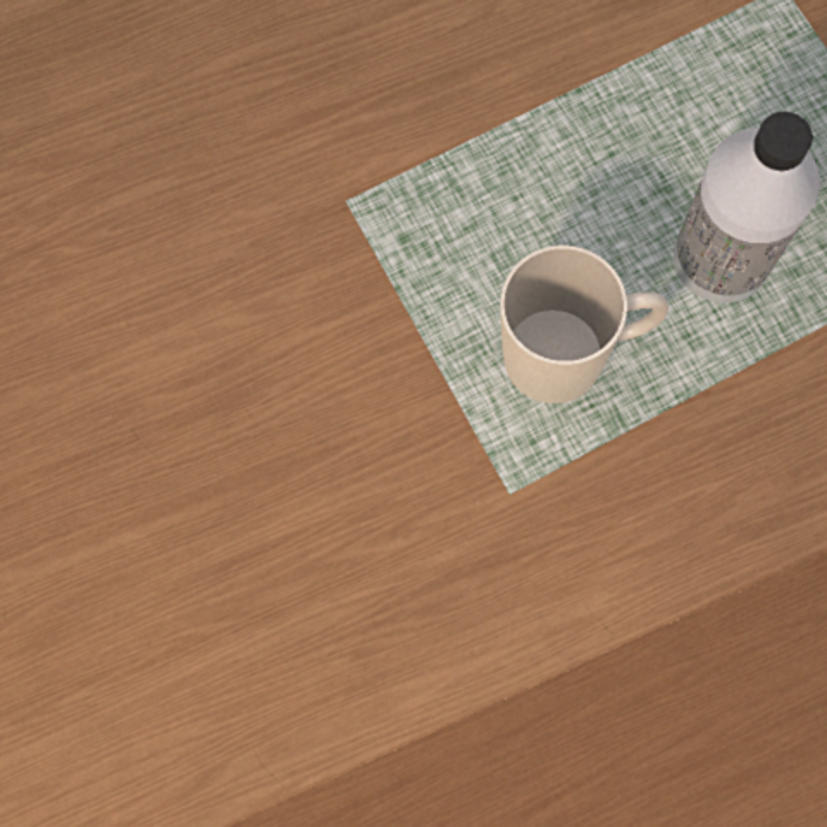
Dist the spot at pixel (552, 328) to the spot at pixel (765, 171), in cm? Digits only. 19.3
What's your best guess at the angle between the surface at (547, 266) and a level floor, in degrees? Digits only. 89
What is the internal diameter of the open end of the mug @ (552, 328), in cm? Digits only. 7.2
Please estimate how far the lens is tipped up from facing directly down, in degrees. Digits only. 15
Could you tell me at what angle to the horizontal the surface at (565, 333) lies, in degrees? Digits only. 0
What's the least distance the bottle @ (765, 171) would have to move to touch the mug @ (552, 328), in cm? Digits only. 4.2
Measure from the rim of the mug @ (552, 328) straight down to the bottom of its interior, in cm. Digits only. 9.8
